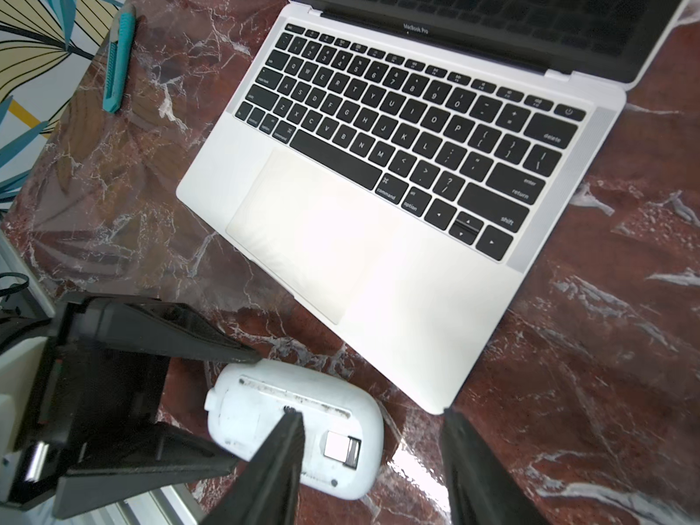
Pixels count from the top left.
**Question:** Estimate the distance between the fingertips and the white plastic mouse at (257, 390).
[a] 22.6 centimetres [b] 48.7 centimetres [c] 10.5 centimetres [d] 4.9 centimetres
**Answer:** [c]

